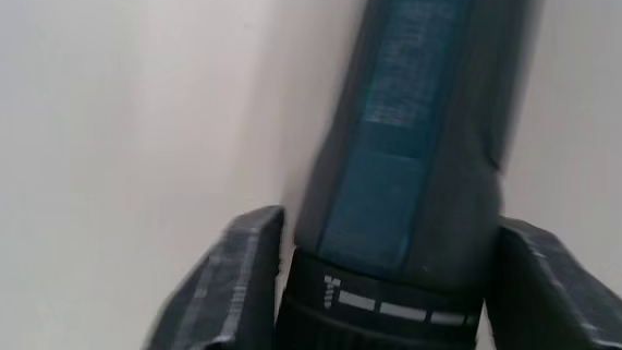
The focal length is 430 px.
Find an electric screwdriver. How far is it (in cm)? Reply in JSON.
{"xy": [398, 225], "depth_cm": 7.1}
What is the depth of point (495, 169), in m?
0.077
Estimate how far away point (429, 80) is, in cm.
7.3
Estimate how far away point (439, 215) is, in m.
0.072
